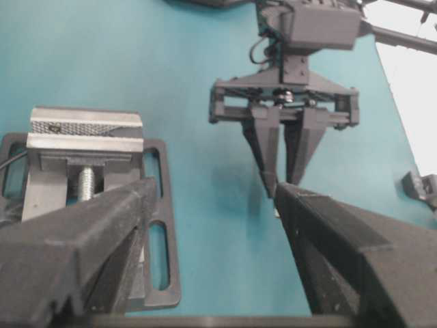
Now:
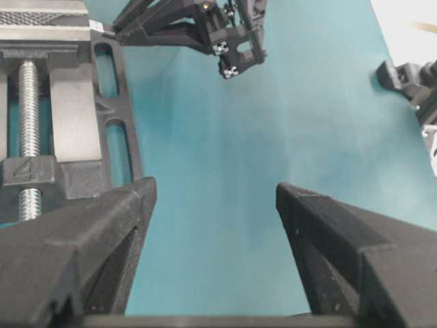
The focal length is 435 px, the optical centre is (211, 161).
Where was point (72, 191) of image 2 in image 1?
hidden
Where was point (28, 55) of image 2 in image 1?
[88, 163]
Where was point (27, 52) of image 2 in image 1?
[88, 160]
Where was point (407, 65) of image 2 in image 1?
[431, 176]
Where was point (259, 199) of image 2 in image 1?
[285, 304]
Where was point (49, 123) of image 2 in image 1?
hidden
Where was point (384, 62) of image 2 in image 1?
[410, 172]
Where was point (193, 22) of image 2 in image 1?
moved
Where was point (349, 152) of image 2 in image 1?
hidden
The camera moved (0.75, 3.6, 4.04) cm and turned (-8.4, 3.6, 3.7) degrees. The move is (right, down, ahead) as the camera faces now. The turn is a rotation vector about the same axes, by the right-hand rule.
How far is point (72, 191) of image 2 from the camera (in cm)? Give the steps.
Match in image 1: hidden, so can't triangulate
Depth ≈ 31.0 cm
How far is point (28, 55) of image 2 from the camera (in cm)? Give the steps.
Match in image 1: (88, 163)
Lens distortion: small
Without the rotation = (88, 163) rotated by (8.4, -3.6, -3.7) degrees = (55, 107)
Parallax in y = 107 − 55 = 52 px
Pixels from centre = 107 − 161 = -54 px
Depth = (focal length × move down − pixels from centre × move ahead) / parallax = (435 × 3.6 − (-54) × 4.04) / 52 = (1566 − (-218.16)) / 52 = 1784.16 / 52 = 34.3 cm
